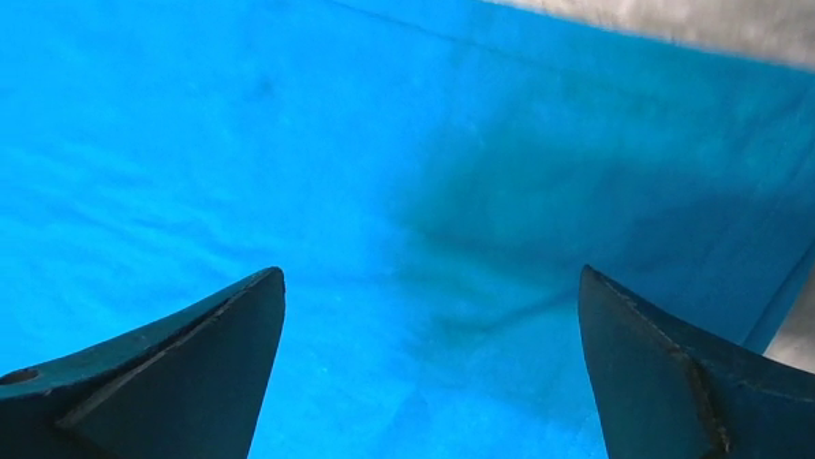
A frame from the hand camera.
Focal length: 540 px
Taken left-right from the claw, the cloth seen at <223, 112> is located 71 mm to the left.
Along the tool axis, the cloth sits beyond the tool tip by 59 mm.
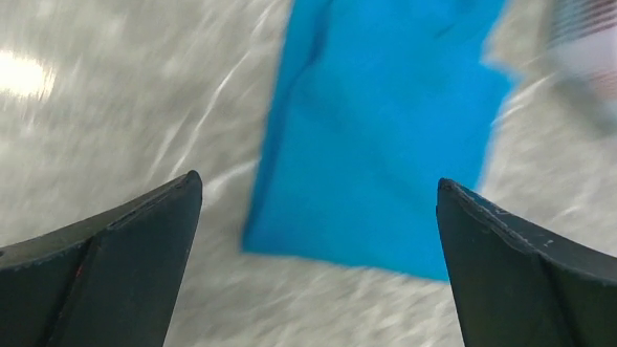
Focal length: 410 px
Taken left-right from the claw, the cloth seen at <388, 100> is located 46 mm to the right.
Along the tool axis, the cloth seen at <388, 100> sits beyond the tool tip by 141 mm.
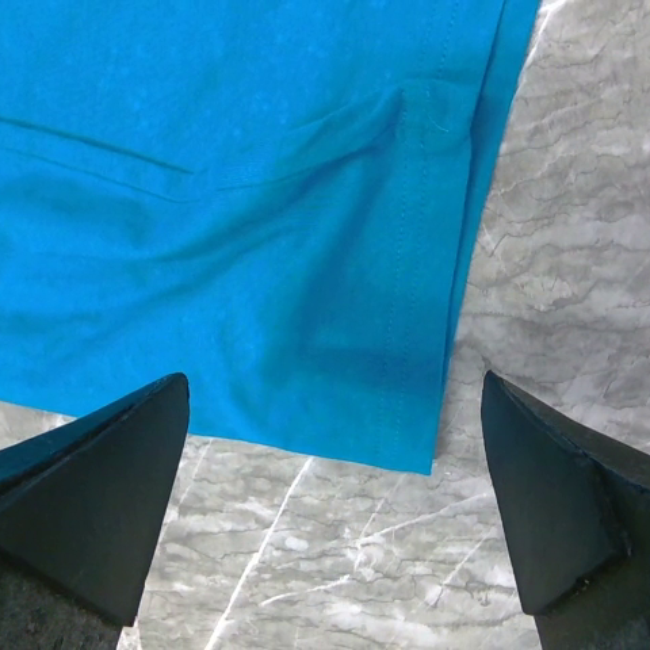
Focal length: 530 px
Taken left-right from the claw, the teal cloth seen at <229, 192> is located 38 mm to the left.
Along the tool axis, the teal cloth sits beyond the tool tip by 74 mm.
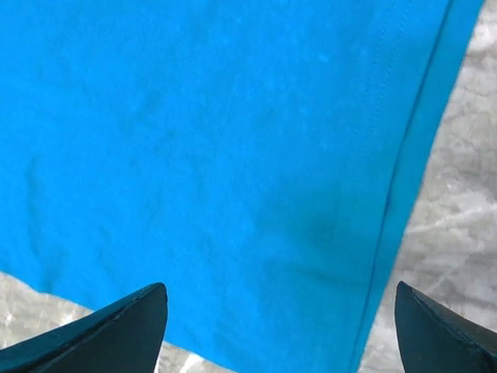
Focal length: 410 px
Taken left-right from the claw, the cloth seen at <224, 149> is located 28 mm to the left.
Along the tool axis, the cloth sits beyond the tool tip by 78 mm.
